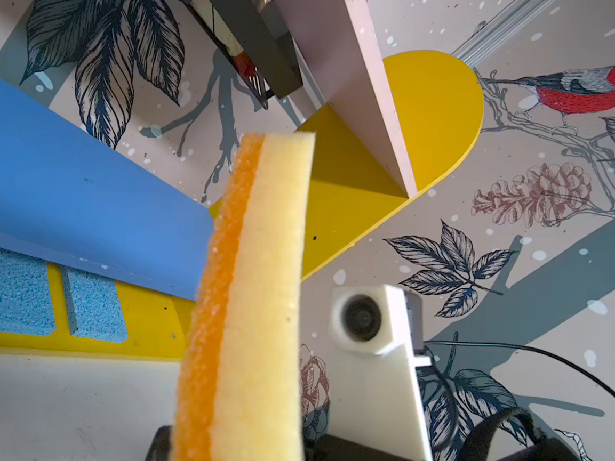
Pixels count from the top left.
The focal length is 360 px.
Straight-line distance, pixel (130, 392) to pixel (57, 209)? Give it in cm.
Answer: 24.5cm
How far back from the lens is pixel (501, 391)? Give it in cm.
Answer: 68.6cm
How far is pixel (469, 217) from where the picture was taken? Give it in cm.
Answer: 79.3cm
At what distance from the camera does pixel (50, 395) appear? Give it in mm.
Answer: 306mm
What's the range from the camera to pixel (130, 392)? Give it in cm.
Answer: 39.9cm
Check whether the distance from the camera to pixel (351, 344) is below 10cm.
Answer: no
